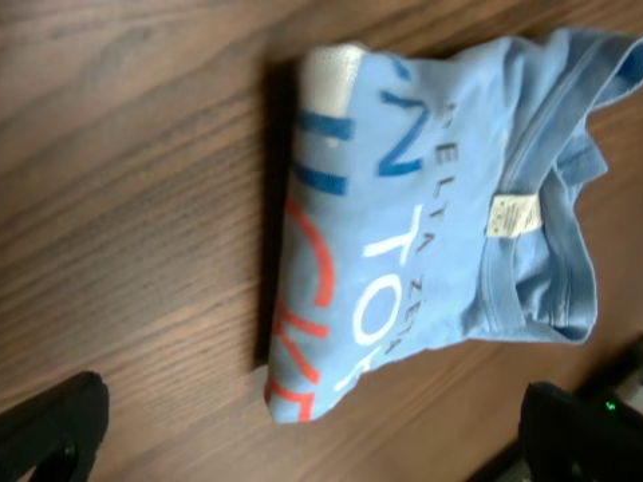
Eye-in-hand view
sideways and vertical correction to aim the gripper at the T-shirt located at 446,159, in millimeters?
63 to the right and 16 up

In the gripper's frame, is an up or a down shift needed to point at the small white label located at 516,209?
down

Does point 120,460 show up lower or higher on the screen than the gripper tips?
lower

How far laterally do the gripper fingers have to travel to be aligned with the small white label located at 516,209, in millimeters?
120 to the right

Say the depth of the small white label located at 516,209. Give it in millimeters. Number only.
260

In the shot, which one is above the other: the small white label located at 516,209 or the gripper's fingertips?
the small white label located at 516,209

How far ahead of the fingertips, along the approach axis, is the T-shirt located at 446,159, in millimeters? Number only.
134

